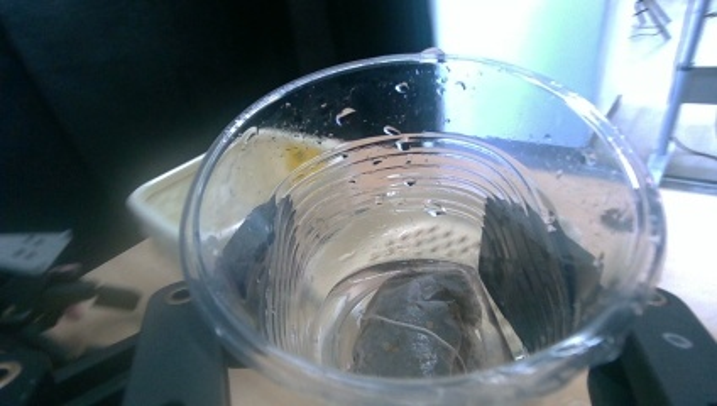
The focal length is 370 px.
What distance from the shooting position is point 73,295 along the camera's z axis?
353 mm

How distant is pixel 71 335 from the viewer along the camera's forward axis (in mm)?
394

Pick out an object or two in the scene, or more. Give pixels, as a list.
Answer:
- clear cup (423,227)
- tea bag (413,325)

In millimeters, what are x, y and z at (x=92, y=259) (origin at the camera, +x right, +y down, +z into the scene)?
(-819, 176, 1124)

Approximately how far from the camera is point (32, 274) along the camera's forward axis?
0.308m

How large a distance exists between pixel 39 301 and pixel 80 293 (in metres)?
0.040

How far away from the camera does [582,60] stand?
4.975 ft

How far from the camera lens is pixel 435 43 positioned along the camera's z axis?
171.8 cm

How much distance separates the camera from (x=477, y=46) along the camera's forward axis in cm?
166.0

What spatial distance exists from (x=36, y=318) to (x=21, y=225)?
911 millimetres

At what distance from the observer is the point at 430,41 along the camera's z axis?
1638 millimetres

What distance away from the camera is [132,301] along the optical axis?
1.309 ft

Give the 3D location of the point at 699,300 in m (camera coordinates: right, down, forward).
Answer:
(0.276, 0.079, 0.296)
